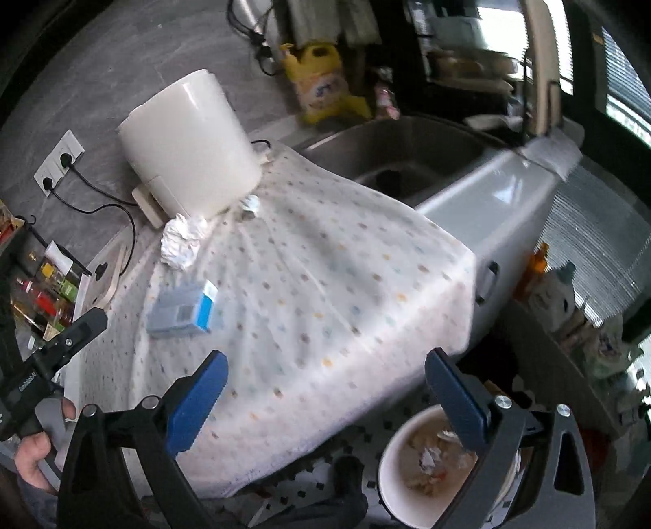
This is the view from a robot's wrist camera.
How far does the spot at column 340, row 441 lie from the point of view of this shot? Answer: 92.4 centimeters.
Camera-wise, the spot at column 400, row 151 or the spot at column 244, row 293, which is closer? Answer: The spot at column 244, row 293.
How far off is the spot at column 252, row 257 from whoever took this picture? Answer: 32.0 centimeters.
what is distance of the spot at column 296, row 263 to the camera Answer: 28.8 centimeters.
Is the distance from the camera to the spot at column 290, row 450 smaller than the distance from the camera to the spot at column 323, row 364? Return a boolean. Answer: False
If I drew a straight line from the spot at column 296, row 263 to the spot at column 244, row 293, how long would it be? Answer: 7.2 centimeters.
